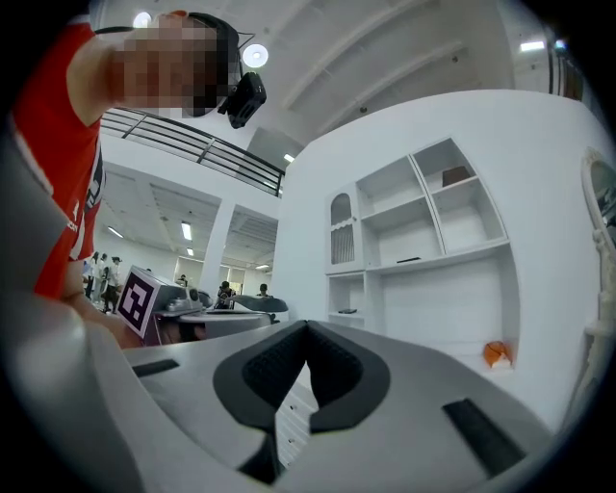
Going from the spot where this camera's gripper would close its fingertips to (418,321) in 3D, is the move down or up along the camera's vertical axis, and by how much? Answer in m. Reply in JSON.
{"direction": "down", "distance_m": 0.350}

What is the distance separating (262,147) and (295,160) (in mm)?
1207

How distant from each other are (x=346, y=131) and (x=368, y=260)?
1.754m

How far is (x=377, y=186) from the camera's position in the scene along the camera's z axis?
0.914 meters

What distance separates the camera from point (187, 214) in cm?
227.9

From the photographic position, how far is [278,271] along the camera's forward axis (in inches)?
71.91

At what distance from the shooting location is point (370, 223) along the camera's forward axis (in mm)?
852

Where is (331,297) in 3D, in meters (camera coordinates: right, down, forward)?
(0.134, 0.321, 0.869)

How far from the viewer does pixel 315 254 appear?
1384 mm

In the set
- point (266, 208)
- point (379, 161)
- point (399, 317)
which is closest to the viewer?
point (399, 317)

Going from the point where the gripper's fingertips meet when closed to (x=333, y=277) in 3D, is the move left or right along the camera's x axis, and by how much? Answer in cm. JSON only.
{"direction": "right", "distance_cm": 15.3}

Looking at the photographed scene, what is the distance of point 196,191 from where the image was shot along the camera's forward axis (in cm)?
151.7

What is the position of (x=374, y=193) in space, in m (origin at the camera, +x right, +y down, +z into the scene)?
(0.473, -0.383, 0.977)

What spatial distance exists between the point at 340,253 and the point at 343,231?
5.57 inches

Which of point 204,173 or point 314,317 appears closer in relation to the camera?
point 314,317

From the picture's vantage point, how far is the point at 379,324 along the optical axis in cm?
71.5

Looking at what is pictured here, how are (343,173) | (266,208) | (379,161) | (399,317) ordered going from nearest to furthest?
1. (399,317)
2. (379,161)
3. (343,173)
4. (266,208)

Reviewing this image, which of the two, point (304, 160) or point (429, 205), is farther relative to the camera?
point (304, 160)

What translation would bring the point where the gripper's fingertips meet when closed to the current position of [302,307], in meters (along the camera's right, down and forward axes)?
(-0.063, 0.540, 1.214)

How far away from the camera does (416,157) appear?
638 mm

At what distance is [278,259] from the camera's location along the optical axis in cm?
190.7

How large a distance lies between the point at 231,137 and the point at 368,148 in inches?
105.37

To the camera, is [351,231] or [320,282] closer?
[351,231]

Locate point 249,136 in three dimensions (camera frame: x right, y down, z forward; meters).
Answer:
(-1.306, -2.369, 2.585)

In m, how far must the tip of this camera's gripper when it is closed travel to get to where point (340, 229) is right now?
0.849

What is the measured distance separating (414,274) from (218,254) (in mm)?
1873

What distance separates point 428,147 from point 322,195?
3.595 ft
